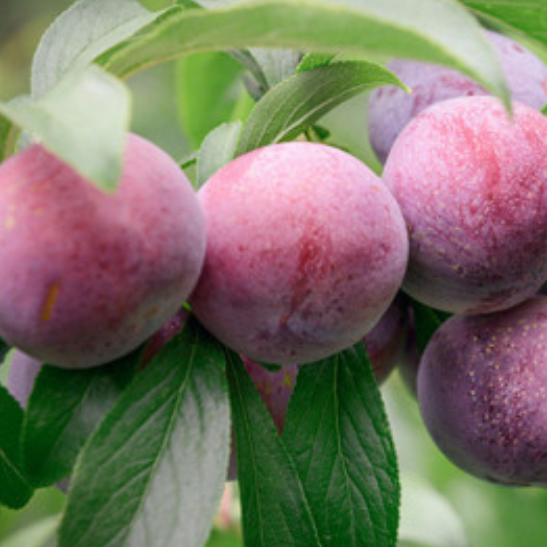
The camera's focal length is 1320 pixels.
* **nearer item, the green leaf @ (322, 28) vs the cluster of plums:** The green leaf.
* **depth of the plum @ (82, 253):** 25.9 cm.
